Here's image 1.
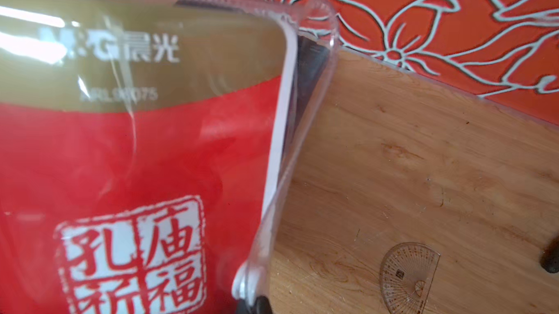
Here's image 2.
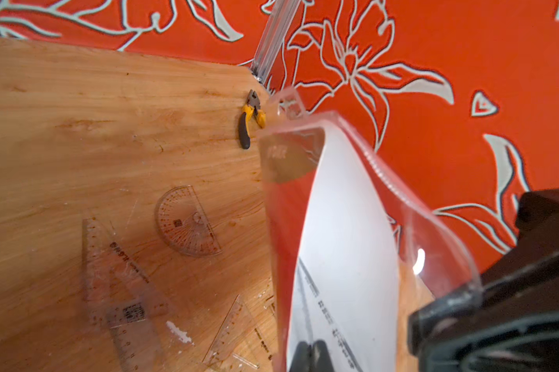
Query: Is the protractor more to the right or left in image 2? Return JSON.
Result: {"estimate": "left"}
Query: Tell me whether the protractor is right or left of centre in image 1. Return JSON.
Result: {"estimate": "right"}
